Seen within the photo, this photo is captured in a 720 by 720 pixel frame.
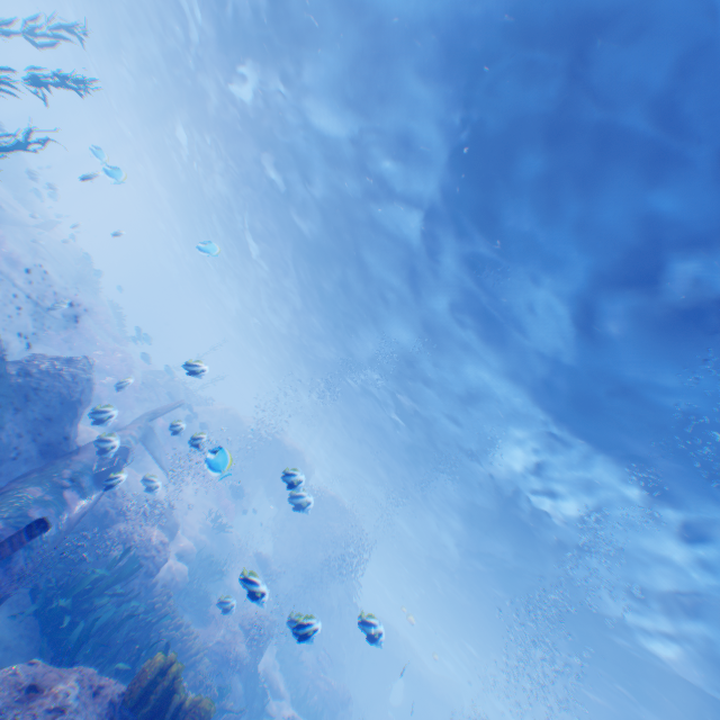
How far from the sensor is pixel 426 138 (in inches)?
408

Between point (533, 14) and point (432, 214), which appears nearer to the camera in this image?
point (533, 14)

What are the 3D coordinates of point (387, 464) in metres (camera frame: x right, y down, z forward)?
(2.05, 7.72, 26.72)

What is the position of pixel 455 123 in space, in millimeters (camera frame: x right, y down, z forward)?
(2500, -6229, 9469)

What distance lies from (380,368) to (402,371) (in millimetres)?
1944

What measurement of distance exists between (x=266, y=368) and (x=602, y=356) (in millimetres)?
38928

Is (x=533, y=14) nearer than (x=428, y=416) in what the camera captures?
Yes

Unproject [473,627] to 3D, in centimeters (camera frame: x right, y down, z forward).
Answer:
(947, 2237, 3014)

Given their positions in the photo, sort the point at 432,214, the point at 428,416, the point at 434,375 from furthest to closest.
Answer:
the point at 428,416 → the point at 434,375 → the point at 432,214

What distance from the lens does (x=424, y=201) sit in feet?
38.0

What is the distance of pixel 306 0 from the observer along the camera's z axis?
445 inches

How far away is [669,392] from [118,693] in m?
11.9

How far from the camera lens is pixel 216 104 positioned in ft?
64.2

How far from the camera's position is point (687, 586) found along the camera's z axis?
10977 millimetres

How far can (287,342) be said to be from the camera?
31453 mm

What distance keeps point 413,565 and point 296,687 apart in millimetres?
19772

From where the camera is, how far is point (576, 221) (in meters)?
8.34

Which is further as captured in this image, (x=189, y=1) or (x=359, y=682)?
(x=359, y=682)

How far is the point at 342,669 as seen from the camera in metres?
26.2

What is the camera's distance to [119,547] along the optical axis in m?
8.80

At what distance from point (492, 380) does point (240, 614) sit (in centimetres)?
1327

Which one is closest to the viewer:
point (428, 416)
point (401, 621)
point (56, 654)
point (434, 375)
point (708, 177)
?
point (56, 654)

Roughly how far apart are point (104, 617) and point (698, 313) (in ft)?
42.2
